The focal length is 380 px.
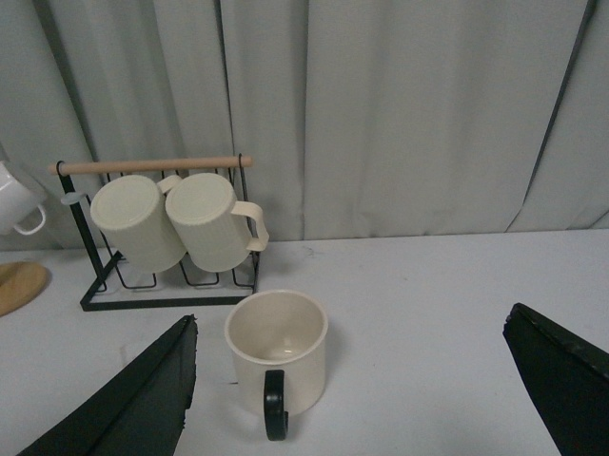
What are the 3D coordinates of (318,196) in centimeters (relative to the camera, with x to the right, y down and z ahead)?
(2.0, -5.5, 56.7)

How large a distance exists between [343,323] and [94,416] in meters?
0.41

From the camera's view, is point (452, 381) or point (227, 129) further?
point (227, 129)

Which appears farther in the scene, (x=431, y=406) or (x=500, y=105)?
(x=500, y=105)

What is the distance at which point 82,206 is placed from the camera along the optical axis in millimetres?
508

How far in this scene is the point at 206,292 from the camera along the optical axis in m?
0.51

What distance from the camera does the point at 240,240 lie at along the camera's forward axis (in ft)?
1.44

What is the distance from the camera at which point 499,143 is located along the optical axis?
52.2 centimetres

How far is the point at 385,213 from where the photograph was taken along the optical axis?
0.60m

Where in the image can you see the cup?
(275, 355)

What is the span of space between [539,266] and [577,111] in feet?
0.71

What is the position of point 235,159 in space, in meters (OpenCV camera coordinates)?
(-0.082, -0.087, 0.447)

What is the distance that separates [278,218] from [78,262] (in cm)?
32.2

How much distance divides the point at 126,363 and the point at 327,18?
446mm

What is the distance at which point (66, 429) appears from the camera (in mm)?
63

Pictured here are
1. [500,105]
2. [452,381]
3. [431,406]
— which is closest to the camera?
[431,406]

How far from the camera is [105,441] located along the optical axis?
0.06m

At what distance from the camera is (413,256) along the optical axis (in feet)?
1.90
